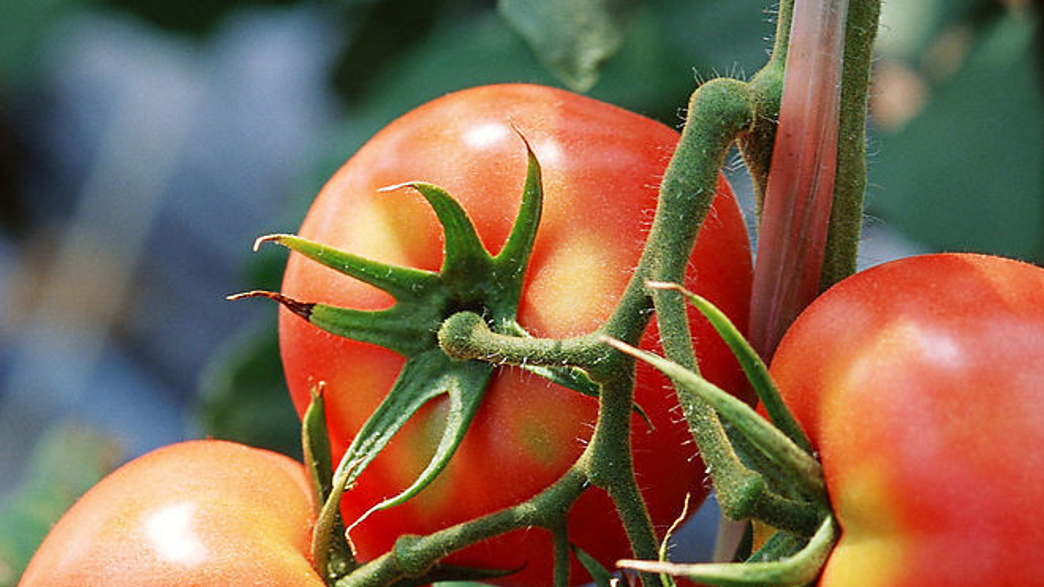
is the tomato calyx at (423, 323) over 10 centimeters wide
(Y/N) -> N.
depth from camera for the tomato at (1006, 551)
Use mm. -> About 287 millimeters.
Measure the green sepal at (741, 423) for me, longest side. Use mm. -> About 34 millimeters.
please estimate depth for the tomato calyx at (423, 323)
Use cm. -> About 32.6 centimeters.
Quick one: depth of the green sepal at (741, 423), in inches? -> About 11.4 inches.
